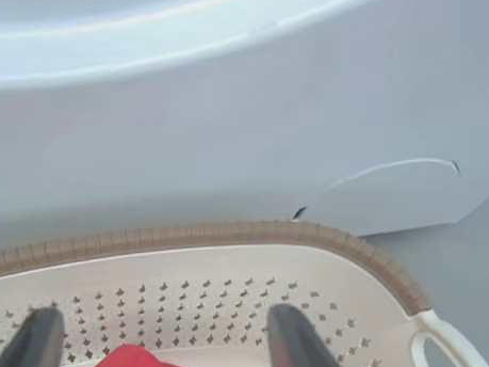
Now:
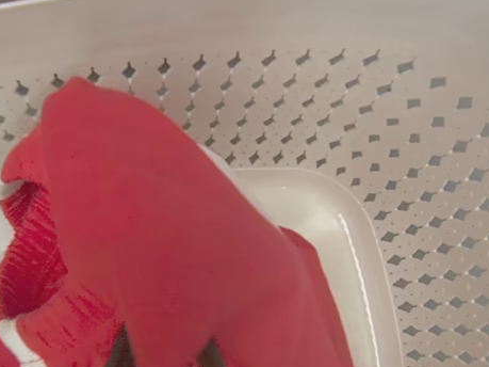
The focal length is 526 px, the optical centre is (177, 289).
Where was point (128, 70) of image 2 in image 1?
[119, 292]
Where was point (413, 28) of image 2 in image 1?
[288, 268]
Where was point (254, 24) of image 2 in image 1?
[193, 268]
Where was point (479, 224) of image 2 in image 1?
out of view
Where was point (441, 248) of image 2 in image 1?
out of view
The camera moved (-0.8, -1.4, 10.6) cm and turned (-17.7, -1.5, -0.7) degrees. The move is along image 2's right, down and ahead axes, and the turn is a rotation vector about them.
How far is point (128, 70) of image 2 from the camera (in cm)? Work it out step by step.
Match in image 1: (119, 292)
Lens distortion: small
With the camera's turn undone = (119, 292) rotated by (17.7, 1.5, 0.7) degrees = (132, 124)
Parallax in y = 124 - 70 = 54 px
Pixels from centre = 124 - 289 = -165 px
Depth = (focal length · move down - pixels from centre · move ahead) / parallax = (526 · (-1.4) - (-165) · 10.6) / 54 = (-736.4 - (-1749)) / 54 = 1012.6 / 54 = 18.8 cm
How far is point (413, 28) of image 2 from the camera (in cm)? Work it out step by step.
Match in image 1: (288, 268)
Lens distortion: small
With the camera's turn undone = (288, 268) rotated by (17.7, 1.5, 0.7) degrees = (311, 99)
Parallax in x = 311 - 413 = -102 px
Pixels from centre = 311 - 177 = 134 px
Depth = (focal length · move right - pixels from centre · move ahead) / parallax = (526 · (-0.8) - 134 · 10.6) / (-102) = (-420.8 - 1420.4) / (-102) = -1841.2 / (-102) = 18.1 cm
